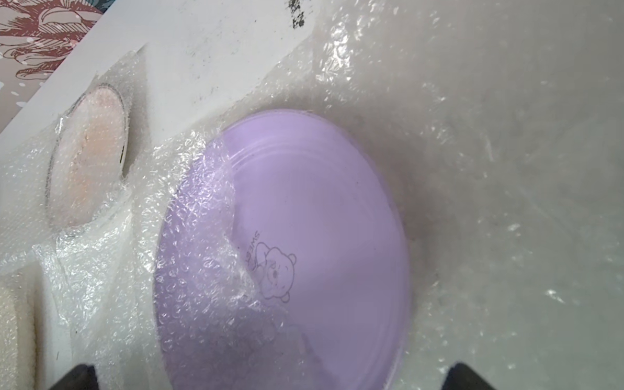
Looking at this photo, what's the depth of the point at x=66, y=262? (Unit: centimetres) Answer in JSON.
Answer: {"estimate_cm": 38.3}
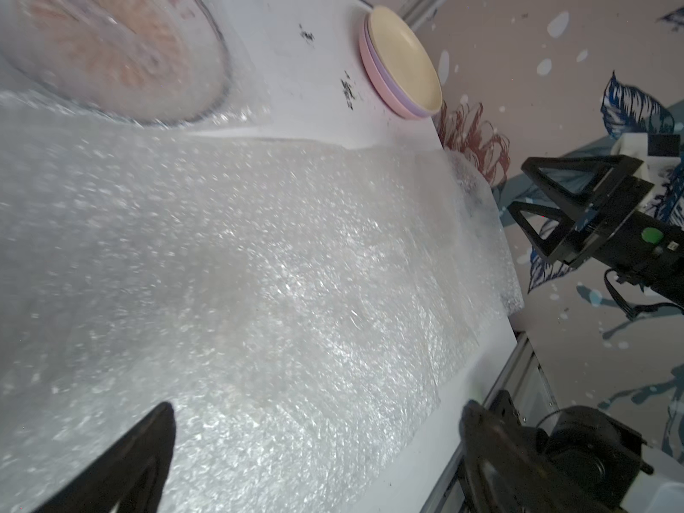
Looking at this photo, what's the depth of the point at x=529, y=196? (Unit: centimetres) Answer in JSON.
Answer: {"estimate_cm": 61.2}
